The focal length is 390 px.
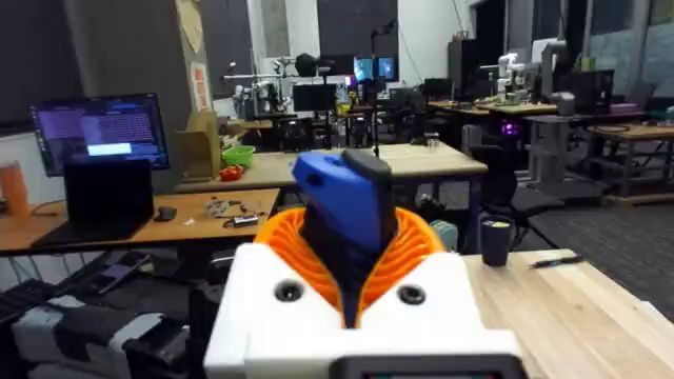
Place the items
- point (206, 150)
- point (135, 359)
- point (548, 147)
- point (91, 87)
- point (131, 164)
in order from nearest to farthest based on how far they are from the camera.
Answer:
point (135, 359) → point (131, 164) → point (206, 150) → point (91, 87) → point (548, 147)

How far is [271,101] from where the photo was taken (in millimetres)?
5111

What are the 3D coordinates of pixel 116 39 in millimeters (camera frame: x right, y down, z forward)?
(-1680, -1079, 2867)

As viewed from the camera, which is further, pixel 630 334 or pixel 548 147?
pixel 548 147

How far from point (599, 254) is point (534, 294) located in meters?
2.420

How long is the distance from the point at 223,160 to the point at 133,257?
5.134 ft

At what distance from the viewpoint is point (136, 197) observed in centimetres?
166.7

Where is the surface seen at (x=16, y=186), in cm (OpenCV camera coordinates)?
(-147.0, 1.3, 173.8)

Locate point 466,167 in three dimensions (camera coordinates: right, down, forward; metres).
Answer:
(0.704, -0.091, 2.186)

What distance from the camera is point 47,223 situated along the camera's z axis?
163.2 cm

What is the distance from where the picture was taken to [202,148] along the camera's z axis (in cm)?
235.1

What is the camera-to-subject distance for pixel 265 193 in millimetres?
1969

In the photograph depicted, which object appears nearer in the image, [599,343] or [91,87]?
[599,343]

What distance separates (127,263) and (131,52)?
2.471 m

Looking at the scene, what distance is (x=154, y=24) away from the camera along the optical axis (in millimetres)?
2852

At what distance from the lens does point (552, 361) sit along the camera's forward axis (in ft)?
1.971

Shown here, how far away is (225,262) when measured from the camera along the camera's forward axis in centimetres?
29.5

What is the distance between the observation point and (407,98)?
5842mm

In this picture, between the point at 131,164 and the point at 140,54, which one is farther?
the point at 140,54

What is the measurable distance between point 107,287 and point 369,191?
0.933m

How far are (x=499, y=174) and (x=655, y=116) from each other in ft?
9.249

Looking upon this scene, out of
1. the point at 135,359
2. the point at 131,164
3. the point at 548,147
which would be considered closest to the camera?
the point at 135,359

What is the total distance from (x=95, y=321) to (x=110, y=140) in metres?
1.662
